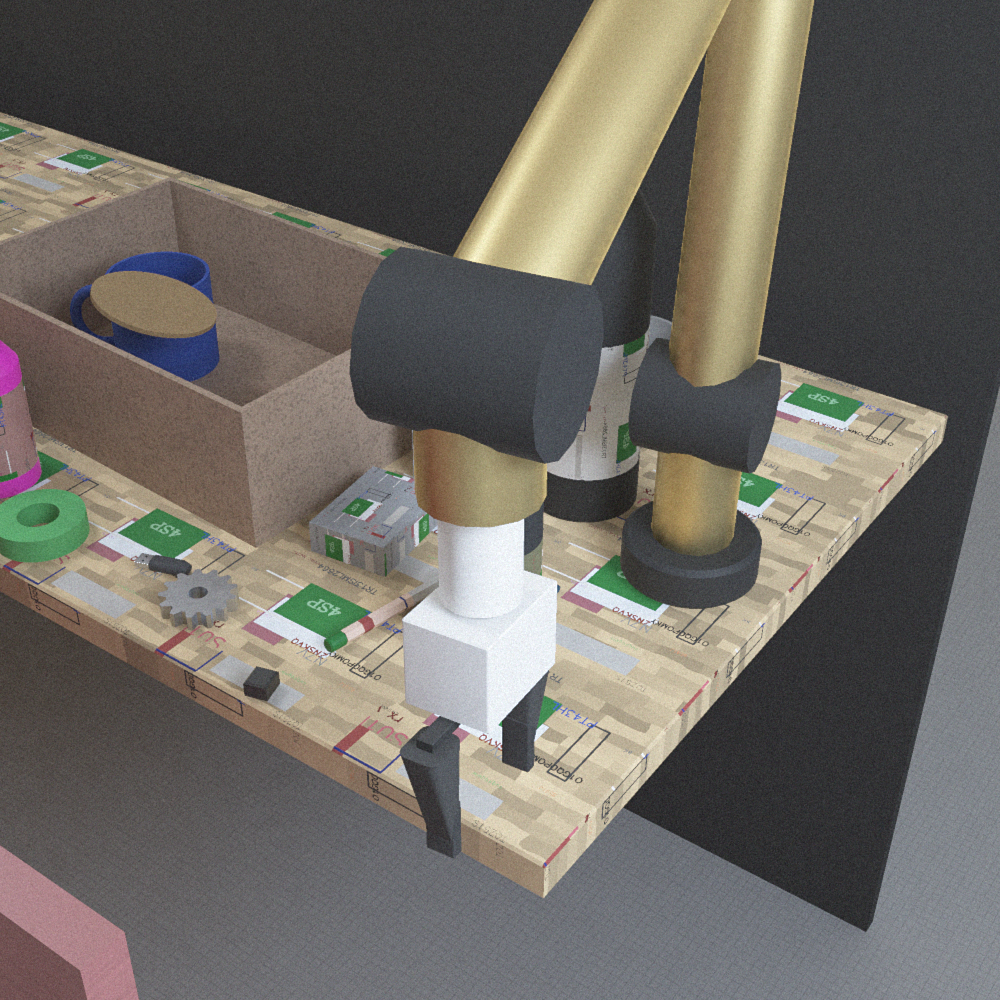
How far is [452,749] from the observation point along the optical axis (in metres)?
0.68

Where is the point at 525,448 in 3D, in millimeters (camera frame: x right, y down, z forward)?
(11, -21, 595)

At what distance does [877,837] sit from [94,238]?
43.29 inches

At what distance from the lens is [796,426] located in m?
1.25

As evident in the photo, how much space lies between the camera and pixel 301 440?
1.09m

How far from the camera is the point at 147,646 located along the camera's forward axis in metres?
1.00

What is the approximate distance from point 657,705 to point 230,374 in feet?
1.83

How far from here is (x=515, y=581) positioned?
0.67m

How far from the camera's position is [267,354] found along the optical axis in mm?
1340

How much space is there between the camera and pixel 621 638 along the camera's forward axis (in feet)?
3.31

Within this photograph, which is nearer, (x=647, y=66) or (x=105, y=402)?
(x=647, y=66)

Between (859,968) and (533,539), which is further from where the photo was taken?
(859,968)

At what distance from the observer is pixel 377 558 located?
1.06 metres

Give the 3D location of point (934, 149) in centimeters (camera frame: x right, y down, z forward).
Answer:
(38.2, -30.8, 126.2)

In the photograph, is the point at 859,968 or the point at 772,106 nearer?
the point at 772,106

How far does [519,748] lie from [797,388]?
0.64 meters

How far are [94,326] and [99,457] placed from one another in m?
0.24

